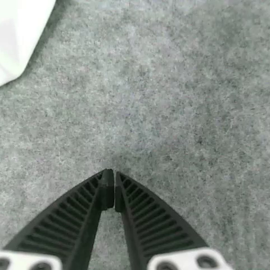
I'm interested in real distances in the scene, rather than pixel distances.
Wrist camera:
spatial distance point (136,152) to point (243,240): 73 mm.
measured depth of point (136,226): 92 mm.
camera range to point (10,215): 133 mm.
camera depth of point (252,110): 143 mm.
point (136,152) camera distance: 138 mm.
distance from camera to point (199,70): 144 mm.
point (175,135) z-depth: 140 mm.
